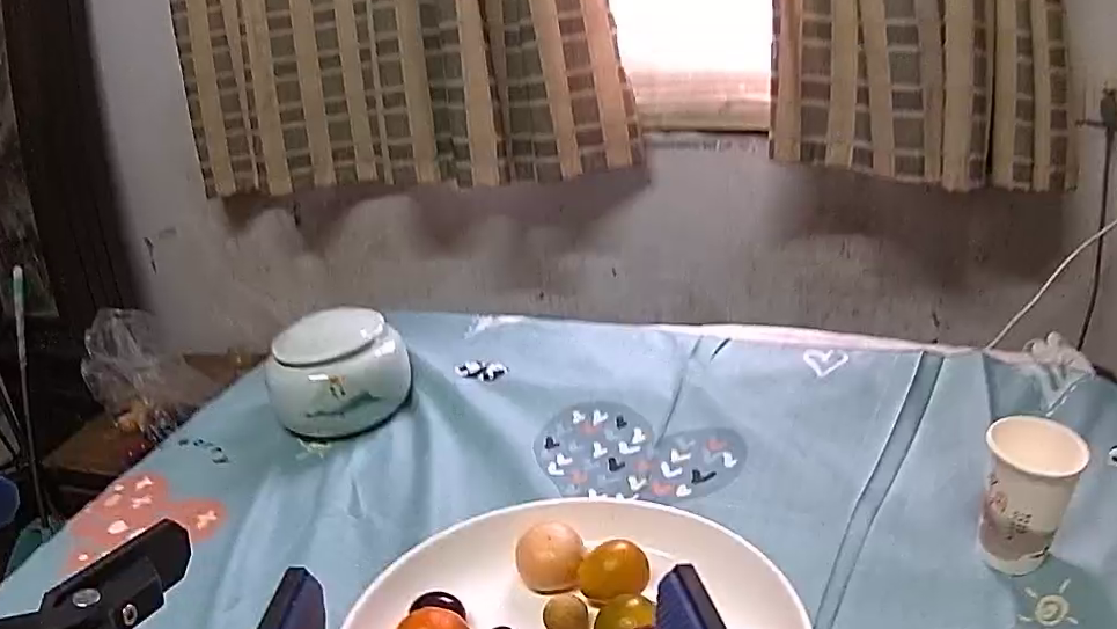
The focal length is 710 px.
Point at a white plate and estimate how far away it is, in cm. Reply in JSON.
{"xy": [748, 572], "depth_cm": 38.8}
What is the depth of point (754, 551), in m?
0.392
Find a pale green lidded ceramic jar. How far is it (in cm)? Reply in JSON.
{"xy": [339, 364], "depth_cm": 61.1}
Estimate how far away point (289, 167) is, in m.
1.214
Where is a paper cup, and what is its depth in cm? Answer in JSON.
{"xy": [1028, 494], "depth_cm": 33.3}
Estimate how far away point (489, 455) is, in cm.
57.0
